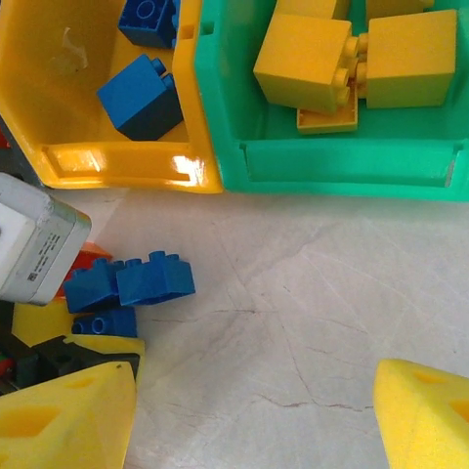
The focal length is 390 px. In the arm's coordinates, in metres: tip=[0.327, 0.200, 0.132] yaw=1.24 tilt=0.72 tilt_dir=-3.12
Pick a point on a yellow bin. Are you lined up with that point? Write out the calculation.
Yellow bin: pixel (57, 51)
Where the gripper would land if lowered vertically: (319, 345)
Error right in the image ~ -0.138 m
Error up in the image ~ 0.171 m
Image right, in the arm's axes = (cos(yaw), sin(yaw)) = (cos(1.24), sin(1.24)) = (0.325, 0.946)
Image up, in the arm's axes = (-sin(yaw), cos(yaw)) = (-0.946, 0.325)
Move = error right * image right + error up * image up = -0.138 * (0.325, 0.946) + 0.171 * (-0.946, 0.325) = (-0.207, -0.075) m
Target = tip + move = (0.327, 0.200) + (-0.207, -0.075) = (0.120, 0.125) m
Distance to move = sqrt((-0.207)**2 + (-0.075)**2) = 0.220 m
Lined up (within 0.02 m)? 0.220 >= 0.02, so no
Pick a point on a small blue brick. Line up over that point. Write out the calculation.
Small blue brick: pixel (91, 290)
Where the gripper would land if lowered vertically: (319, 345)
Error right in the image ~ -0.124 m
Error up in the image ~ 0.031 m
Image right, in the arm's axes = (cos(yaw), sin(yaw)) = (cos(1.24), sin(1.24)) = (0.325, 0.946)
Image up, in the arm's axes = (-sin(yaw), cos(yaw)) = (-0.946, 0.325)
Move = error right * image right + error up * image up = -0.124 * (0.325, 0.946) + 0.031 * (-0.946, 0.325) = (-0.070, -0.107) m
Target = tip + move = (0.327, 0.200) + (-0.070, -0.107) = (0.257, 0.093) m
Distance to move = sqrt((-0.070)**2 + (-0.107)**2) = 0.128 m
Lined up already (within 0.02 m)? 0.128 >= 0.02, so no
